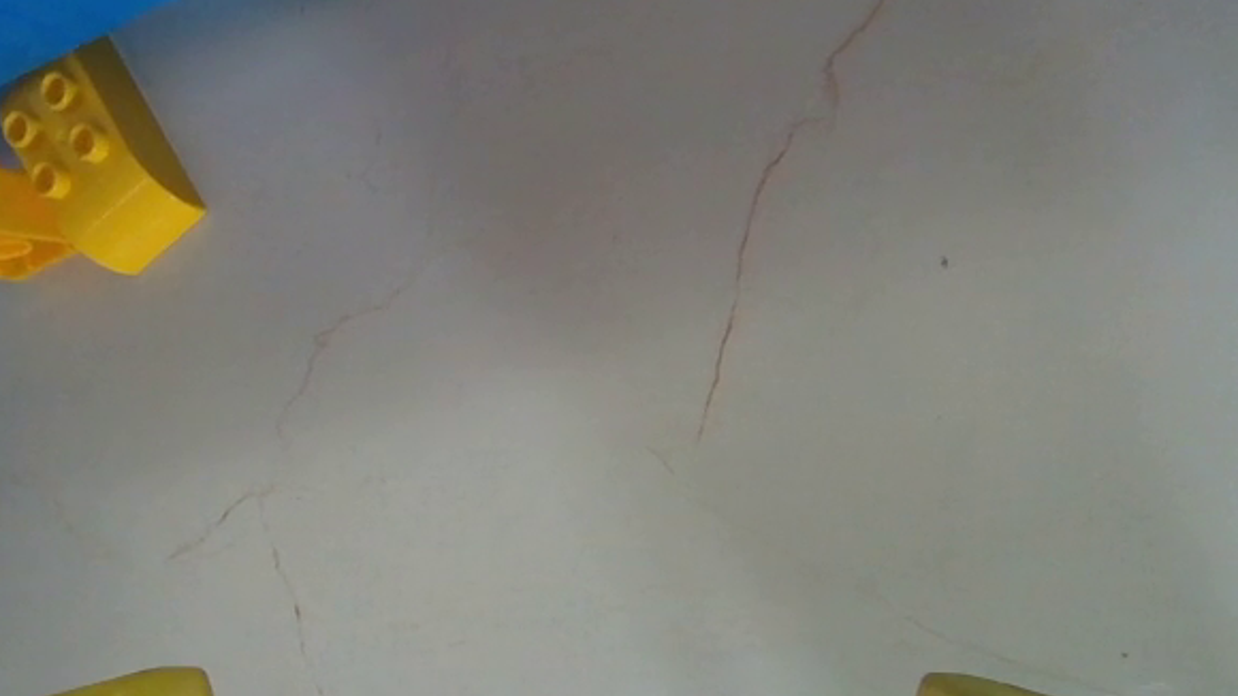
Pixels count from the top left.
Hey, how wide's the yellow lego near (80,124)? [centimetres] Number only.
3.4

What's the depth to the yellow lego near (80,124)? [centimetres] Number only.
21.5

